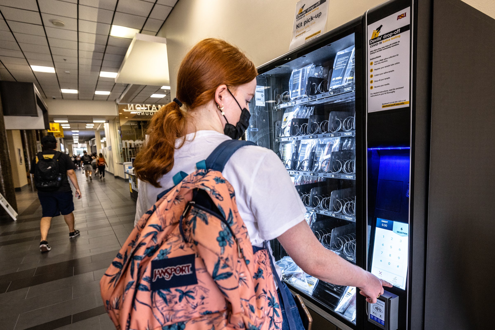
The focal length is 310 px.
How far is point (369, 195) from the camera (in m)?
1.203
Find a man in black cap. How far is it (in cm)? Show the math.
Pixel: (54, 187)
Edges: (51, 135), (51, 249)
Size in pixels = 249 - 135 = 114 px
Real size ≈ 143.9 cm
Depth = focal length * real size / size in pixels = 310 * 143.9 / 114 = 391.3 cm
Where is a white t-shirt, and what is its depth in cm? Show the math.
Pixel: (247, 182)
Edges: (139, 181), (305, 209)
Size in pixels = sqrt((305 - 139)^2 + (209 - 181)^2) = 168 px
Real size ≈ 46.5 cm
Depth = focal length * real size / size in pixels = 310 * 46.5 / 168 = 85.8 cm
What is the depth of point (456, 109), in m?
1.126
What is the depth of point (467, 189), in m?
1.182
